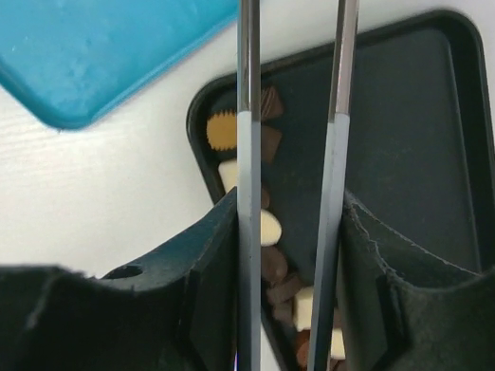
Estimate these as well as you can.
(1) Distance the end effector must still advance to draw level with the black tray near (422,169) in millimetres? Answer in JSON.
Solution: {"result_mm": 139}
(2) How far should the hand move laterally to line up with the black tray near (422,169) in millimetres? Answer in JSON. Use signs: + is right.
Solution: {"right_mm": 119}
